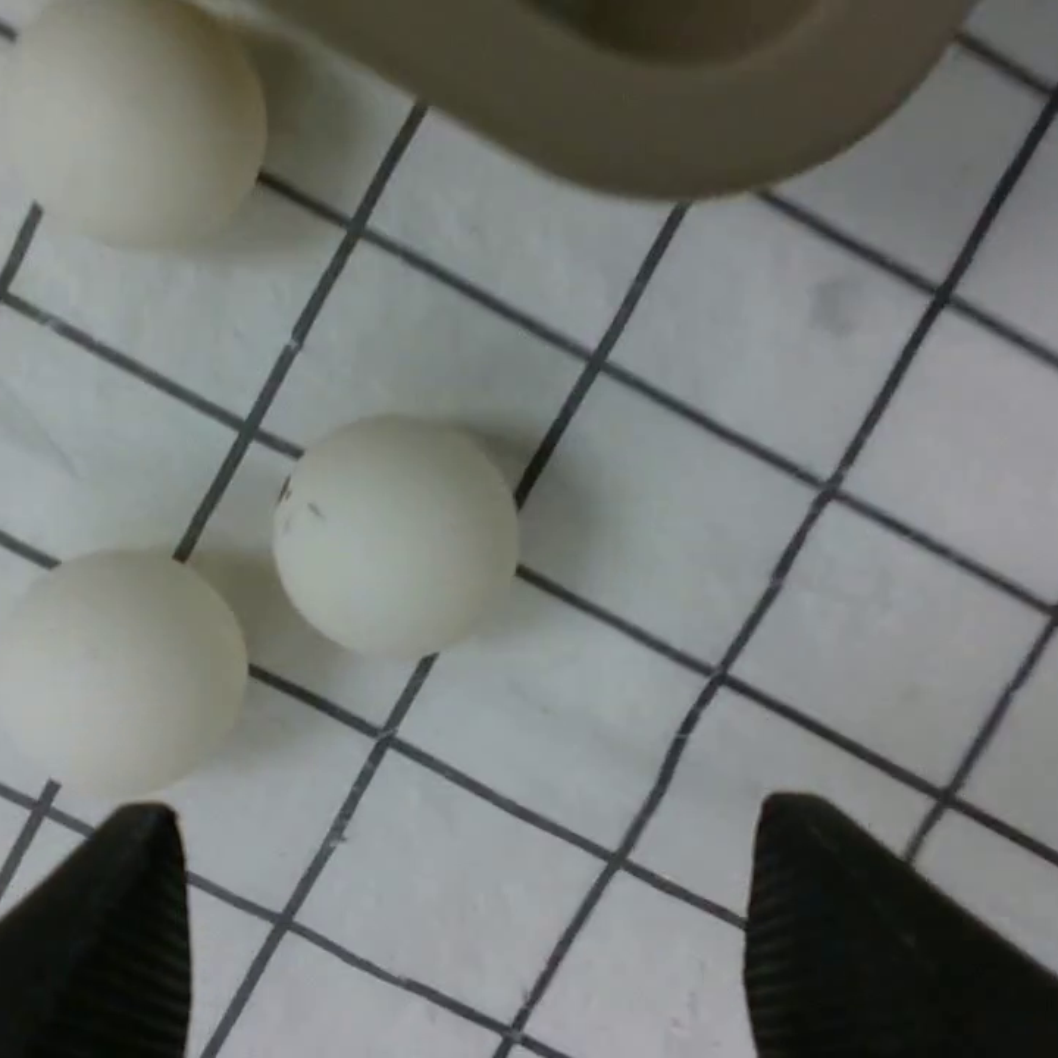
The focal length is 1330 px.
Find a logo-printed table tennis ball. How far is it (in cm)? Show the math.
Location: (394, 512)
Endpoints: (274, 537), (517, 537)
Span in the image = 517 - 274 = 243 px
Actual span ≈ 3.9 cm
Distance = focal length * actual span / span in the image = 1330 * 3.9 / 243 = 21.3 cm
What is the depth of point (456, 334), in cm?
23.3
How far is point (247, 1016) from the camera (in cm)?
24.6
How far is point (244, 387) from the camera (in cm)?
23.1
